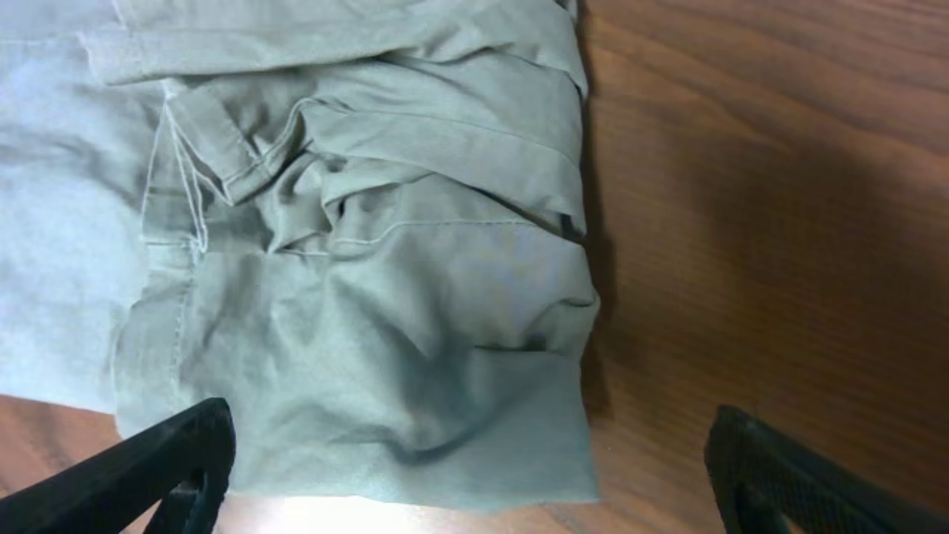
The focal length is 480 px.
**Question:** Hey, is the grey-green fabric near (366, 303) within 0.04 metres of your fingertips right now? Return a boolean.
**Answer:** false

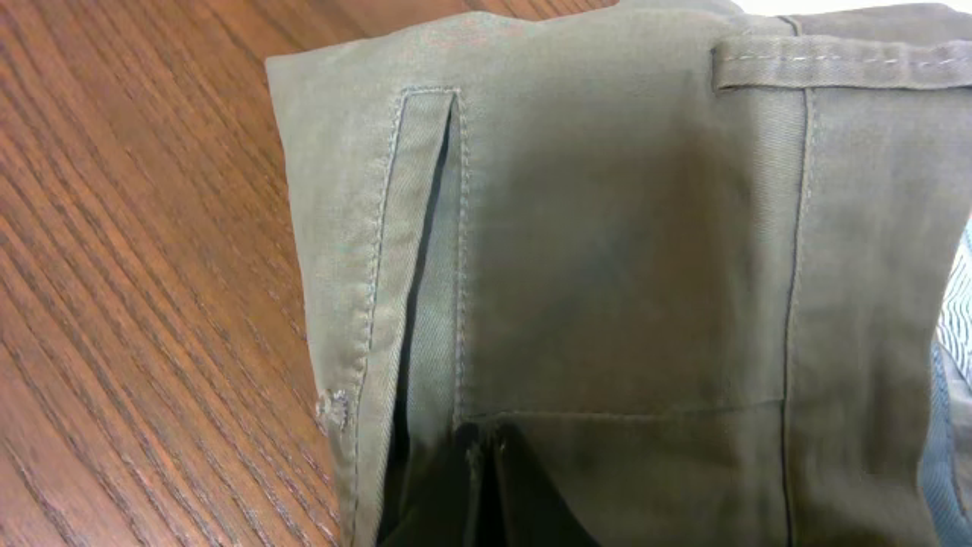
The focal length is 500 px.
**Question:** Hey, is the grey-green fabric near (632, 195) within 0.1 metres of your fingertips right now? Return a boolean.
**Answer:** true

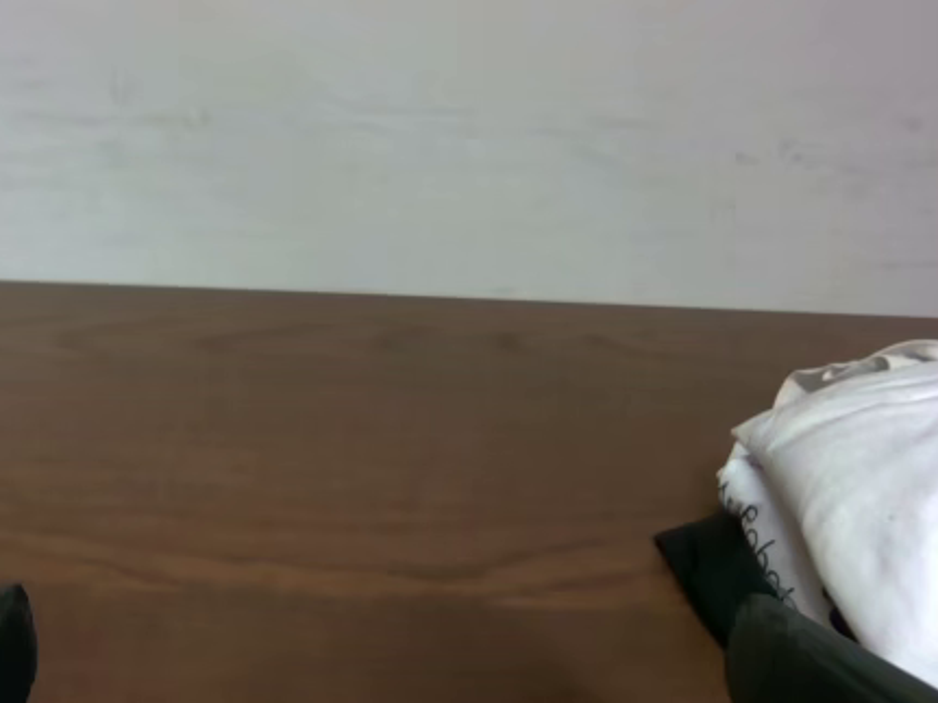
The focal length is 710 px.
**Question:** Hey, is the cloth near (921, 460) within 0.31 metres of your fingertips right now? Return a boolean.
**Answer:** true

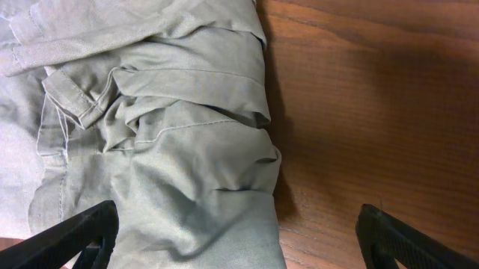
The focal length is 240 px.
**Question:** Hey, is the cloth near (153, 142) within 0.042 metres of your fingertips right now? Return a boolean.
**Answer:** false

